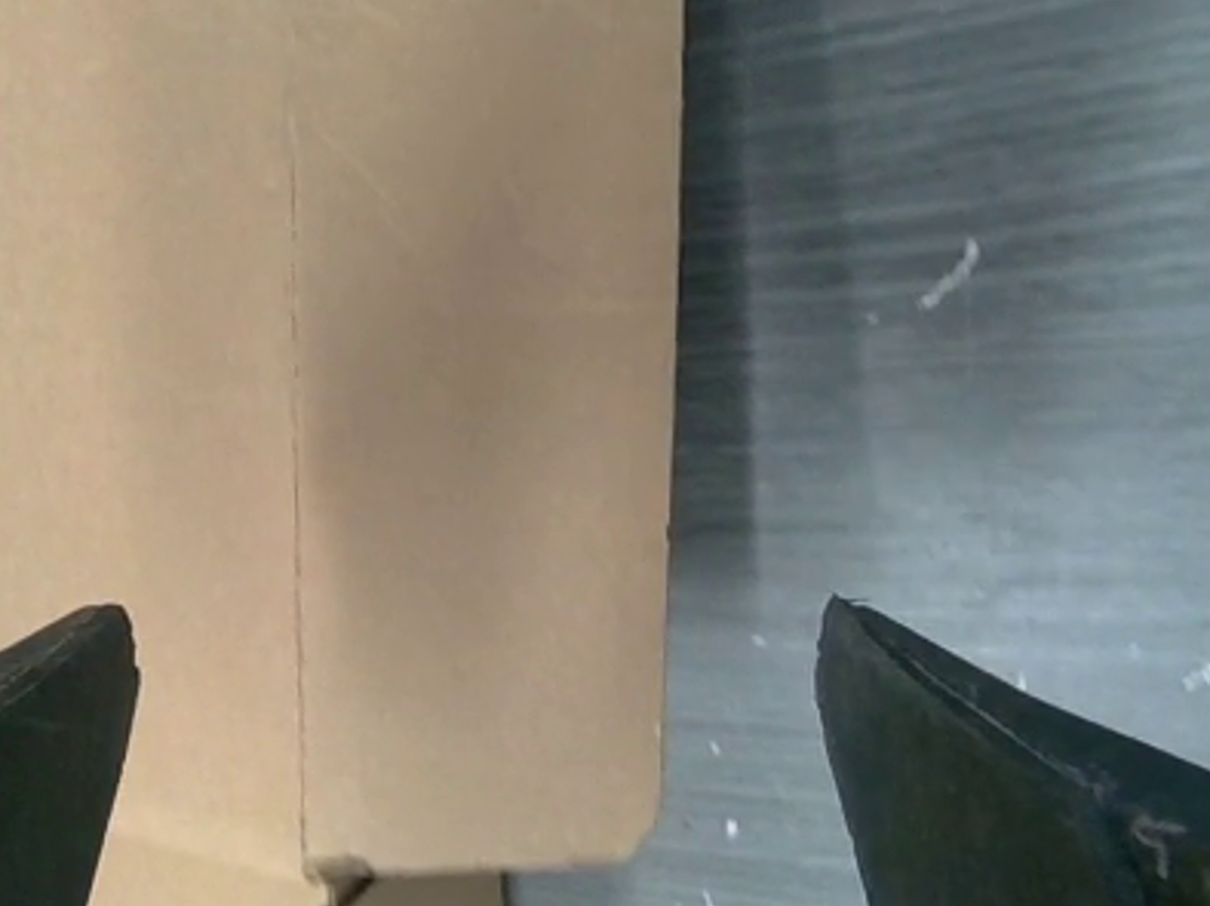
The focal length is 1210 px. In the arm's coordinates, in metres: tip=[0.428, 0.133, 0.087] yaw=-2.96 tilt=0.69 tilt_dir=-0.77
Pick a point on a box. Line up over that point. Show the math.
Box: at (99, 158)
Spot straight below the gripper: (558, 539)
Error right in the picture ≈ -0.083 m
Error up in the picture ≈ 0.051 m
Picture right, in the arm's axes = (cos(yaw), sin(yaw)) = (cos(-2.96), sin(-2.96)) = (-0.984, -0.181)
Picture up, in the arm's axes = (-sin(yaw), cos(yaw)) = (0.181, -0.984)
Move = error right × picture right + error up × picture up = -0.083 × (-0.984, -0.181) + 0.051 × (0.181, -0.984) = (0.091, -0.035) m
New position = tip + move = (0.428, 0.133) + (0.091, -0.035) = (0.519, 0.098) m
Distance to move = √(0.091² + (-0.035)²) = 0.097 m
Lined up already (within 0.02 m)? 0.097 ≥ 0.02, so no
